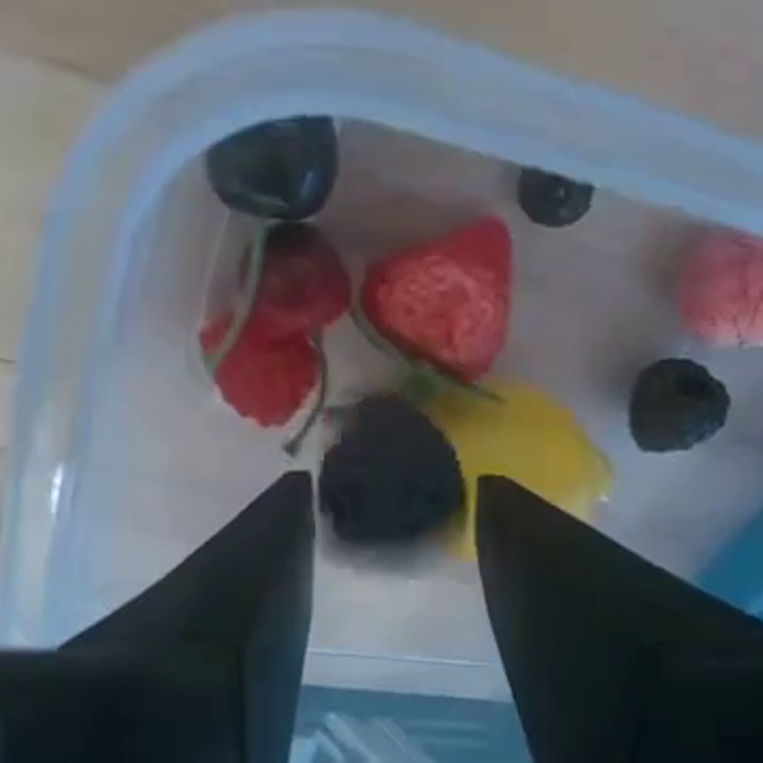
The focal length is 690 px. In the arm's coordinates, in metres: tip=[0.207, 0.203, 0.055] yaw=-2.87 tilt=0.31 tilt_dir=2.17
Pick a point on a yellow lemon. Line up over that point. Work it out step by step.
Yellow lemon: pixel (533, 446)
Where the gripper would land: (408, 502)
Error right in the picture ≈ 0.037 m
Error up in the picture ≈ -0.026 m (as if seen from straight overhead; perspective puts the point's pixel above the landing spot)
Picture right, in the arm's axes = (cos(yaw), sin(yaw)) = (cos(-2.87), sin(-2.87)) = (-0.963, -0.268)
Picture up, in the arm's axes = (-sin(yaw), cos(yaw)) = (0.268, -0.963)
Move = error right × picture right + error up × picture up = 0.037 × (-0.963, -0.268) + (-0.026) × (0.268, -0.963) = (-0.043, 0.015) m
Target = tip + move = (0.207, 0.203) + (-0.043, 0.015) = (0.164, 0.218) m
Length of the move = √((-0.043)² + 0.015²) = 0.046 m
Lined up to begin with (within 0.02 m)? 0.046 ≥ 0.02, so no
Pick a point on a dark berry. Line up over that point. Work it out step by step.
Dark berry: pixel (391, 474)
Where the gripper would land: (408, 502)
Error right in the picture ≈ -0.003 m
Error up in the picture ≈ 0.007 m
Picture right, in the arm's axes = (cos(yaw), sin(yaw)) = (cos(-2.87), sin(-2.87)) = (-0.963, -0.268)
Picture up, in the arm's axes = (-sin(yaw), cos(yaw)) = (0.268, -0.963)
Move = error right × picture right + error up × picture up = -0.003 × (-0.963, -0.268) + 0.007 × (0.268, -0.963) = (0.005, -0.006) m
Target = tip + move = (0.207, 0.203) + (0.005, -0.006) = (0.212, 0.197) m
Length of the move = √(0.005² + (-0.006)²) = 0.008 m
Lined up to begin with (within 0.02 m)? 0.008 < 0.02, so yes
